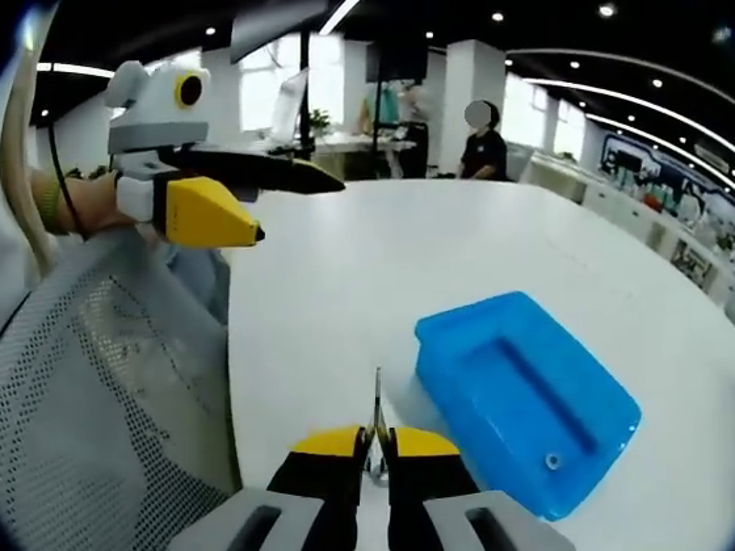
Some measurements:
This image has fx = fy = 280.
- the spot at (x=492, y=392) depth (from camera): 7.7in.
- more distant of the container located at (x=528, y=395) / the spot at (x=520, y=97): The spot at (x=520, y=97).
- the spot at (x=534, y=180) camera distance: 108.3in.
- the spot at (x=284, y=85) camera range: 31.5in.
- the spot at (x=424, y=343) range from camera: 7.2in.
- depth at the spot at (x=550, y=354): 7.6in.
- 3D distance between the spot at (x=284, y=85) and the container located at (x=528, y=395): 43.0in.
